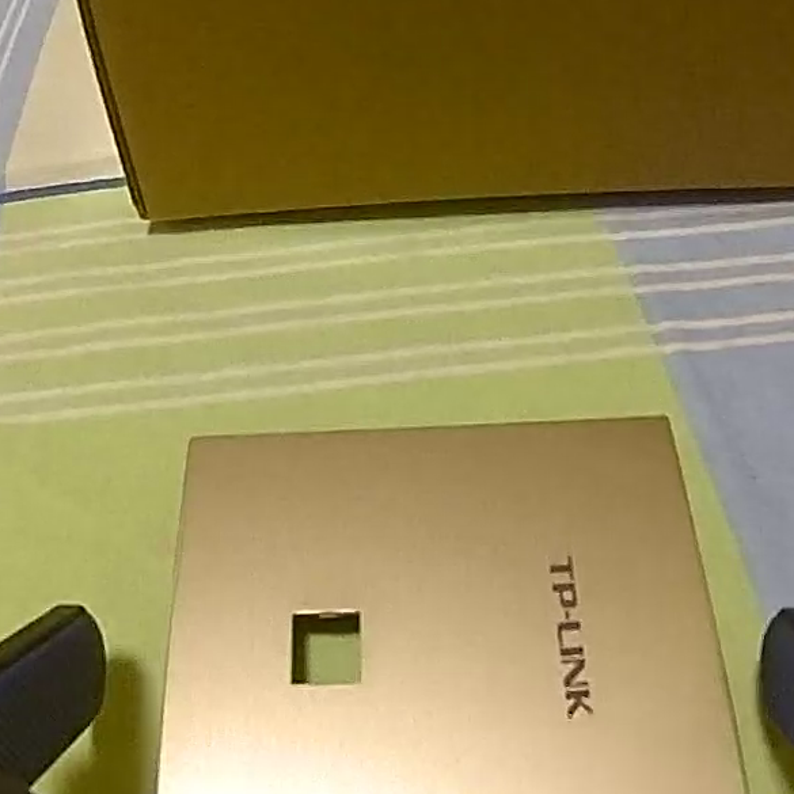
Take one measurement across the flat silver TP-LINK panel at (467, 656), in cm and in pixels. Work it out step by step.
Actual size ~ 8.8 cm
Edges: (167, 664), (720, 651)
Size in the image = sqrt((720 - 167)**2 + (664 - 651)**2) = 553 px
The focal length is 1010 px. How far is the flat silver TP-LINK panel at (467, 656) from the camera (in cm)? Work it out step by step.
Distance = focal length * actual size / size in the image = 1010 * 8.8 / 553 = 16.1 cm
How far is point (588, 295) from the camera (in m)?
0.215
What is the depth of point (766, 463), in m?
0.186
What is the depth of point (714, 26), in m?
0.193
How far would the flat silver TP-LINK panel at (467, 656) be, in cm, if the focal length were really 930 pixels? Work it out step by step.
Distance = focal length * actual size / size in the image = 930 * 8.8 / 553 = 14.8 cm
